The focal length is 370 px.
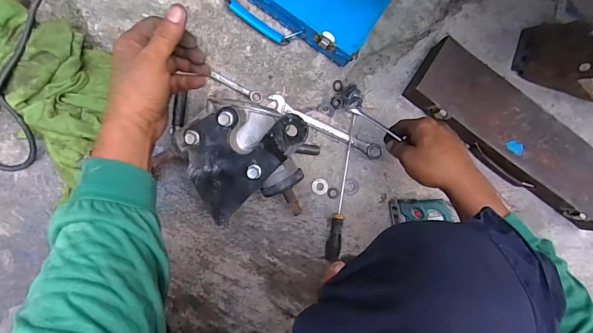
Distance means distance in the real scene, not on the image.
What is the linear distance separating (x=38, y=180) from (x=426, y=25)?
0.677 metres

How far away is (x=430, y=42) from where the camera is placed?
26.47 inches

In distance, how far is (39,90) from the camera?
499 millimetres

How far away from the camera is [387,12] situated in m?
0.634

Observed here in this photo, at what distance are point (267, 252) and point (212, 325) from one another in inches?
5.62

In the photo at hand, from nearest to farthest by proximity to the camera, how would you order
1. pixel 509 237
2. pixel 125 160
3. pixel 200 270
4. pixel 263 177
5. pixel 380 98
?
pixel 509 237 < pixel 125 160 < pixel 263 177 < pixel 200 270 < pixel 380 98

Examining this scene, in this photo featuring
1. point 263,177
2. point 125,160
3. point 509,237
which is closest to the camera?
point 509,237

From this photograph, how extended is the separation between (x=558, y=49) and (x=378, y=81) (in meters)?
0.302

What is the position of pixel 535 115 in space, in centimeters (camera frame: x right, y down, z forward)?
(40.5, -8.7, 64.2)

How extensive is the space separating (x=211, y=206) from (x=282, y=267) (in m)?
0.174

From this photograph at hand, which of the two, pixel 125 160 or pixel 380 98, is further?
pixel 380 98

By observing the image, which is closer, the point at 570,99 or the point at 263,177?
the point at 263,177

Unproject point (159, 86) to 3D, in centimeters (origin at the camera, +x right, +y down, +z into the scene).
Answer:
(-13.1, -7.6, 35.2)

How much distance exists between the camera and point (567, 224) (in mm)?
700

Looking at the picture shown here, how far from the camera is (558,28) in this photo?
2.252ft

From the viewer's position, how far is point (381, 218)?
63.2 centimetres

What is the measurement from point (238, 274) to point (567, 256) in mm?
620

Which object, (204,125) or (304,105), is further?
(304,105)

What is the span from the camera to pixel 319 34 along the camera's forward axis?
0.545 meters

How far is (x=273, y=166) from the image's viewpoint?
1.543 ft

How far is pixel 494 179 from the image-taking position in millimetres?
668

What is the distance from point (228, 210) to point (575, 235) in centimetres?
66.1

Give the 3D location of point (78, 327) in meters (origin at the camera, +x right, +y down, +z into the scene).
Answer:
(-0.148, 0.110, 0.247)
